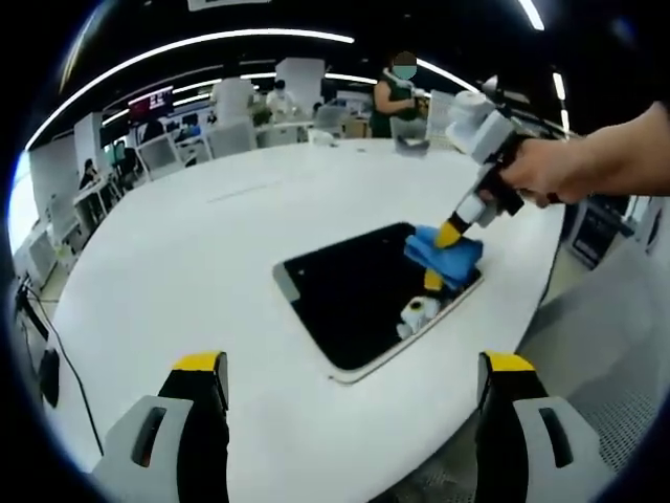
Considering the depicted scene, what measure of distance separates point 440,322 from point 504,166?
6.94 inches

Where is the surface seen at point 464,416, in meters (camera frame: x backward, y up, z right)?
(-0.125, -0.128, 0.094)

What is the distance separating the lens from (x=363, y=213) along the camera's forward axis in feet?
1.281

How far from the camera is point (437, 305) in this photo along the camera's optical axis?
0.218 metres

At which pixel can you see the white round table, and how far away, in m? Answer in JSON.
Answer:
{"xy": [209, 262], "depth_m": 0.267}

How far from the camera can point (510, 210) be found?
0.553ft

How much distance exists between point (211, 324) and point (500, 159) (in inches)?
13.64

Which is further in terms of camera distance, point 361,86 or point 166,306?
point 361,86

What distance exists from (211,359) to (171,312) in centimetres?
17.6

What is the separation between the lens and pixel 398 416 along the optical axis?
5.20 inches

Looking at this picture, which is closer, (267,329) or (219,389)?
(219,389)

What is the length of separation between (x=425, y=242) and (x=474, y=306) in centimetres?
10.7

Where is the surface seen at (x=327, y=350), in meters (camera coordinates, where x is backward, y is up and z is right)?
(-0.175, -0.079, -0.017)

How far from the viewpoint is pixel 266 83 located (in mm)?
4171

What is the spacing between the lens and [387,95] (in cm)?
129.7

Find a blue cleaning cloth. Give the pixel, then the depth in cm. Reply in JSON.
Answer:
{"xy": [442, 255], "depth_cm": 26.3}

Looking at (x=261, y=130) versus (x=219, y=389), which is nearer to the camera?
(x=219, y=389)

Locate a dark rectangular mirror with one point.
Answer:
[366, 296]

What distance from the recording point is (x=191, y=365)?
2.98 inches

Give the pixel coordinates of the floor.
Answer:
(563, 275)

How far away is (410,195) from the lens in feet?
1.571

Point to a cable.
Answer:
[80, 383]
